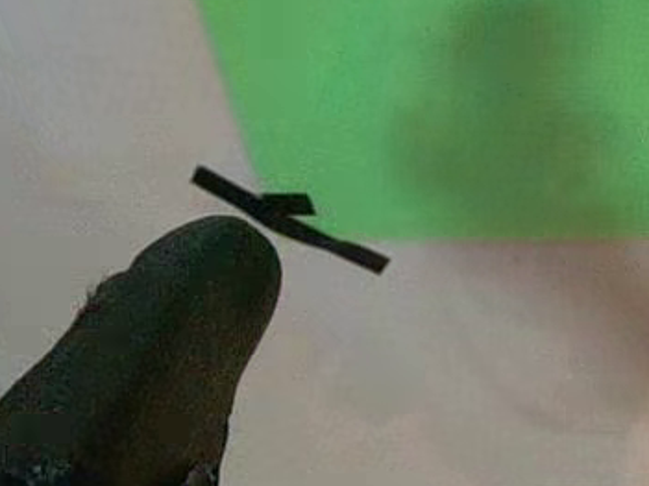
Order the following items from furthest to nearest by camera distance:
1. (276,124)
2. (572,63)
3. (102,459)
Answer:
(276,124) → (572,63) → (102,459)

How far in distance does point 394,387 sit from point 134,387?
47.7 cm

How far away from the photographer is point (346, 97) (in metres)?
0.38

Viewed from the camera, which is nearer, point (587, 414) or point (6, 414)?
point (6, 414)

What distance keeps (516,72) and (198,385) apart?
11.83 inches

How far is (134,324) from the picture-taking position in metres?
0.08

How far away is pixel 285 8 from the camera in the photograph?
13.89 inches

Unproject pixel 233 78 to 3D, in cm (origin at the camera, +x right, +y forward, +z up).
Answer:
(-4.5, 38.8, 8.3)

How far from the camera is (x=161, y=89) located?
1.326 feet

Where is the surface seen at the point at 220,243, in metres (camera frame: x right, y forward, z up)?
(-0.012, 0.095, 0.000)

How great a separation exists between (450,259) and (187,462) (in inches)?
14.62

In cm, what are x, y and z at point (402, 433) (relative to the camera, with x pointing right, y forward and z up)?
(5.9, 57.1, -14.3)

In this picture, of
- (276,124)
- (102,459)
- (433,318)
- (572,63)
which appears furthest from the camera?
(433,318)

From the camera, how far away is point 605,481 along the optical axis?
56.6 cm

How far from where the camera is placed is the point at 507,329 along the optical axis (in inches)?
18.43

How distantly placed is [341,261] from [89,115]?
0.16 m

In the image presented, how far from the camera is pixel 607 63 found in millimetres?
331

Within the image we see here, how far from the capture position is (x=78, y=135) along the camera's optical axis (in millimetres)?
440

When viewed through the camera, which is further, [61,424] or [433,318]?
[433,318]

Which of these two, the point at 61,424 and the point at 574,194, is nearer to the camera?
the point at 61,424

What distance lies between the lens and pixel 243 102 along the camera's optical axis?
0.40m

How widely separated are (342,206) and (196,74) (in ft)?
0.35

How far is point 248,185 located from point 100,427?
37.4 cm
